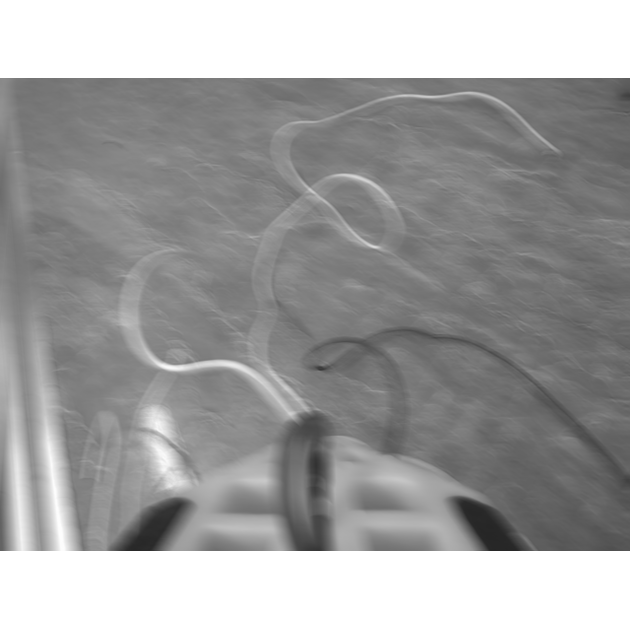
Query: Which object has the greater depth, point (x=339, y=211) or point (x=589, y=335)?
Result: Point (x=339, y=211) is the more distant one.
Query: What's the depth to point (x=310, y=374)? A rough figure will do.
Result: Somewhere near 0.17 metres.
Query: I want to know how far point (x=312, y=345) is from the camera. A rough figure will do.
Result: Roughly 0.18 metres from the viewpoint.
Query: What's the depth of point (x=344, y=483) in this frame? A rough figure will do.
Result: It's about 0.07 metres away.
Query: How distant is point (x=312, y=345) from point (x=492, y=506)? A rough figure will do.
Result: Best guess: 0.10 metres.
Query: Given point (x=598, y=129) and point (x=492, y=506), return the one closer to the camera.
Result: Point (x=492, y=506) sits closer.
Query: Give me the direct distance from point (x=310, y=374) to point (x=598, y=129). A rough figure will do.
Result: Around 0.22 metres, point to point.
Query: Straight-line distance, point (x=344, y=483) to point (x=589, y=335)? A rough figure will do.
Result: Around 0.15 metres.
